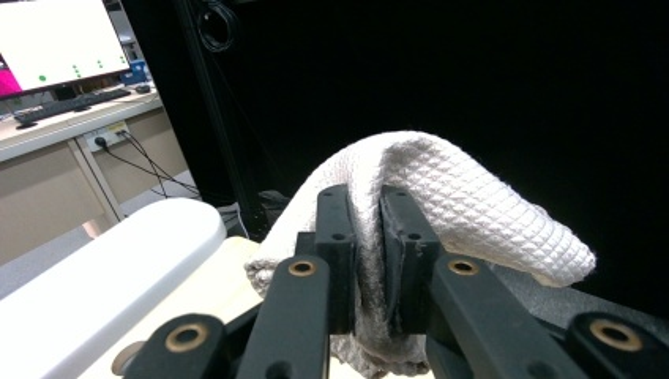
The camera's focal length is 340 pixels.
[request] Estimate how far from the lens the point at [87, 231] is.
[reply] 6.4 feet
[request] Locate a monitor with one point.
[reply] [54, 40]
